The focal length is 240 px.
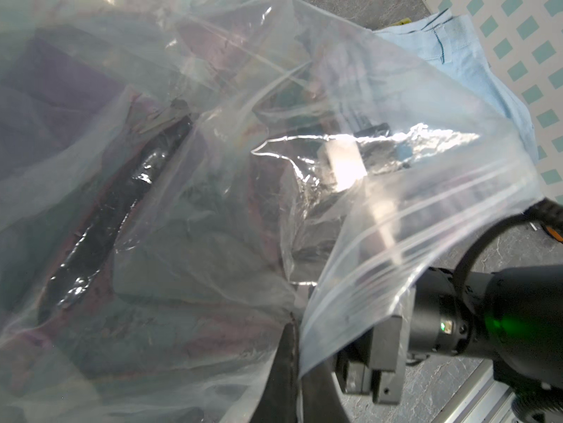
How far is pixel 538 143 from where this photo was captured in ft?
1.70

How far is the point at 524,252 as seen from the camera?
432 millimetres

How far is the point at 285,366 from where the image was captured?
0.07 m

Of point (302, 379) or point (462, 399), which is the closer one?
point (302, 379)

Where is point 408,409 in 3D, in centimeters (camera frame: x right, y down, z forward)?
(17.6, 25.6, 32.1)

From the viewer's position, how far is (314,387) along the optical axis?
0.211ft

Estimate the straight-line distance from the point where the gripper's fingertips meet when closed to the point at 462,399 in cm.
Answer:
42.0

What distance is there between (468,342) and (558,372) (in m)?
0.04

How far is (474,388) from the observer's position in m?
0.35

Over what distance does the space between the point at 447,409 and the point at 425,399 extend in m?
0.04

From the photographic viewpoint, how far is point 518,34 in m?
0.48

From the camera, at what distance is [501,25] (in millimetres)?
504

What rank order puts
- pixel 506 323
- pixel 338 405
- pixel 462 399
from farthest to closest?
pixel 462 399
pixel 506 323
pixel 338 405

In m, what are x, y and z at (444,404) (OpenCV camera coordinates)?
(0.238, 0.262, 0.334)

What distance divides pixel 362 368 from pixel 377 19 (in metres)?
0.62

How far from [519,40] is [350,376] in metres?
0.76

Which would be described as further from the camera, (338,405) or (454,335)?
(454,335)

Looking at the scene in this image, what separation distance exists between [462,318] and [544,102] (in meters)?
0.66

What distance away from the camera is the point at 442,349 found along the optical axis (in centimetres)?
14.1

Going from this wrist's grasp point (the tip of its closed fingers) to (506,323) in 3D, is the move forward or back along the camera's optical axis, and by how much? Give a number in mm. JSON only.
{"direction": "forward", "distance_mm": 28}

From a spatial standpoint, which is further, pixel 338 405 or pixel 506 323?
pixel 506 323

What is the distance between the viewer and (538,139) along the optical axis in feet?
1.70

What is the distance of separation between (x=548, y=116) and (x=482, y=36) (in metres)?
0.23

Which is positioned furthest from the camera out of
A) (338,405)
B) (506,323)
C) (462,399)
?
(462,399)

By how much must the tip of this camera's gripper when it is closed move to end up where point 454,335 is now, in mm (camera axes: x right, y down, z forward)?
(98, 22, 41)

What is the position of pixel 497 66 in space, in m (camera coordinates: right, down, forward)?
(0.530, -0.334, 0.538)
